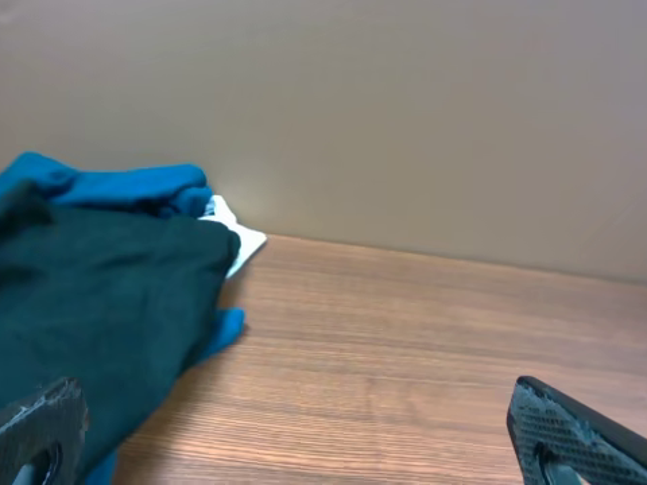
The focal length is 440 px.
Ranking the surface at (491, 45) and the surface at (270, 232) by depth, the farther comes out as the surface at (270, 232).
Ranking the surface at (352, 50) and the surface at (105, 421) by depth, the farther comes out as the surface at (352, 50).
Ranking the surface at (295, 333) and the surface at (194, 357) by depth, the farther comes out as the surface at (295, 333).
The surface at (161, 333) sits thirty-three centimetres from the camera.
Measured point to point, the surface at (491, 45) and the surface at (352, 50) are sixteen centimetres apart.
